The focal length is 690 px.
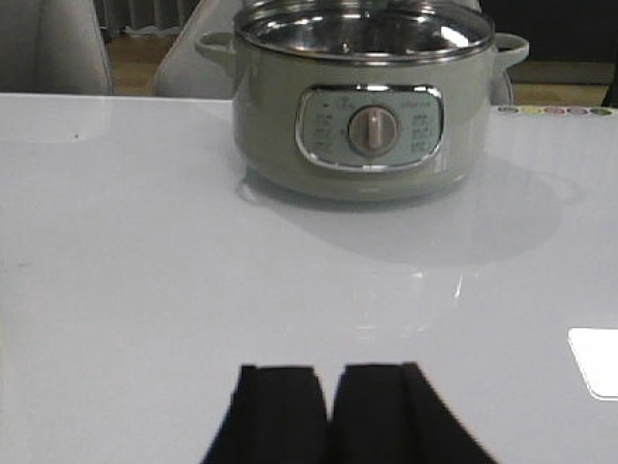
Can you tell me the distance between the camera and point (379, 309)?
49.0 cm

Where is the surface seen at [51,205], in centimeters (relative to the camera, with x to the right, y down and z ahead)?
(-23.0, -2.3, 63.1)

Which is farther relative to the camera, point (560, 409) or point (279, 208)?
point (279, 208)

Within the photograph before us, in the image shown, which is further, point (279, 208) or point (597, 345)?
point (279, 208)

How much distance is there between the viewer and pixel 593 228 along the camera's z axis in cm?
60.3

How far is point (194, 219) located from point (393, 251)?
17.8 cm

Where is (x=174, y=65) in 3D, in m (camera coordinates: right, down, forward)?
(-0.183, -0.226, 0.952)

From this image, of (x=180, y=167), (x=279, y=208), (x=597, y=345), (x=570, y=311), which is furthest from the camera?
(x=180, y=167)

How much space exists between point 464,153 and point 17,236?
389 mm

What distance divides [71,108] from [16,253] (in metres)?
0.340

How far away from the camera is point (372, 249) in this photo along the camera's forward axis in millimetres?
567

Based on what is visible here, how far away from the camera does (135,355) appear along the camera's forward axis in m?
0.452

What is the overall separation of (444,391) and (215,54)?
1.246 feet

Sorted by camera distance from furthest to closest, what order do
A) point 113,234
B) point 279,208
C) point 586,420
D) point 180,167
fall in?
point 180,167 > point 279,208 > point 113,234 > point 586,420

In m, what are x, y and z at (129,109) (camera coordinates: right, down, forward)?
(-0.219, -0.149, 0.855)

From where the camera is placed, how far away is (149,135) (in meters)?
0.783

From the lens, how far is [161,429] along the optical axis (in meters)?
0.397

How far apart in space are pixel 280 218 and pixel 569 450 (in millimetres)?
318

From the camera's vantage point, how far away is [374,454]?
0.301ft

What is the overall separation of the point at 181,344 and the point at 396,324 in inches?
5.70

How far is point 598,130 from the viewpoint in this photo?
0.808 meters

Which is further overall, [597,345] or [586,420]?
[597,345]

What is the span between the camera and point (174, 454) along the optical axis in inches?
14.96
